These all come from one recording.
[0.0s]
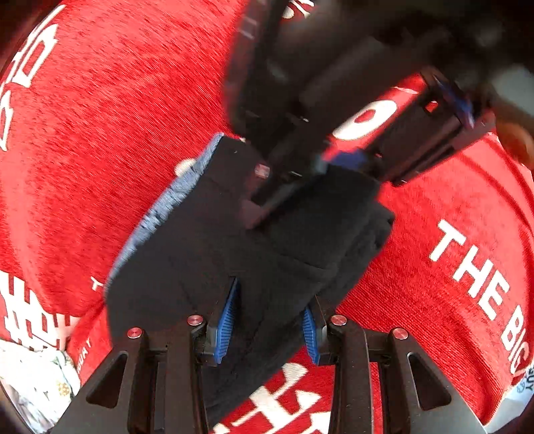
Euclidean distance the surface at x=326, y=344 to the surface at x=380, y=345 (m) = 0.02
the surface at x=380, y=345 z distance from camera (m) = 0.06
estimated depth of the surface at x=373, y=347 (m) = 0.06
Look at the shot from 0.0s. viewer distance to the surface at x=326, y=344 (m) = 0.07
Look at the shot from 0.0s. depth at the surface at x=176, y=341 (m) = 0.06
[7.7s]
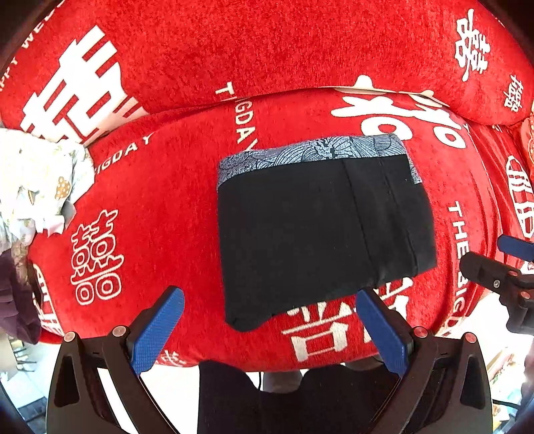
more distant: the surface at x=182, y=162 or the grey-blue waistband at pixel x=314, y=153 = surface at x=182, y=162
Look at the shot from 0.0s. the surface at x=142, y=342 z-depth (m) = 0.06
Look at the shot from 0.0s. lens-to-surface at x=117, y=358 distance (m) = 0.05
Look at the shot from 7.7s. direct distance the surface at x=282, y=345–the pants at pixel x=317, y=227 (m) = 0.19
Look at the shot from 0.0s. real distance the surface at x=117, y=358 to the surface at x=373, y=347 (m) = 0.10
